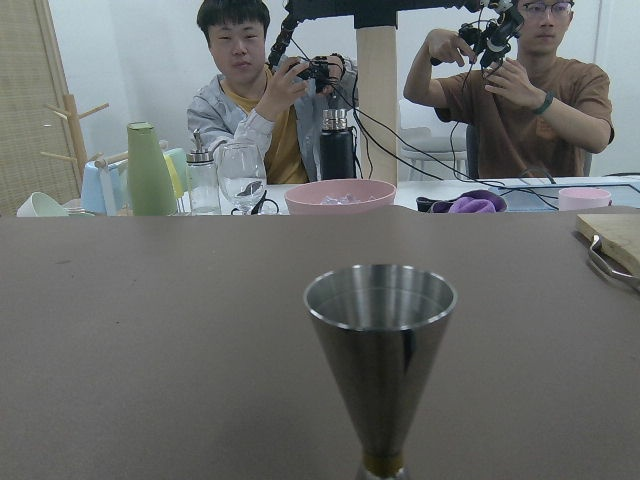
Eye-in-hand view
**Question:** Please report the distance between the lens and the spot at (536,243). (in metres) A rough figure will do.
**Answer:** I'd estimate 0.50 metres.

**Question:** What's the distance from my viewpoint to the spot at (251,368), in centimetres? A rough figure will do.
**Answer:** Maybe 31 centimetres.

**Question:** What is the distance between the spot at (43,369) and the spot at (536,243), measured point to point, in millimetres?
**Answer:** roughly 467 millimetres

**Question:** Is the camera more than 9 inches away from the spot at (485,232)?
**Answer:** Yes

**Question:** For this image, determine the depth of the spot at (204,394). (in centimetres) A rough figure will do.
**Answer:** It's 29 centimetres away.

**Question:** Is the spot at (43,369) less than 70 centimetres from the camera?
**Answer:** Yes

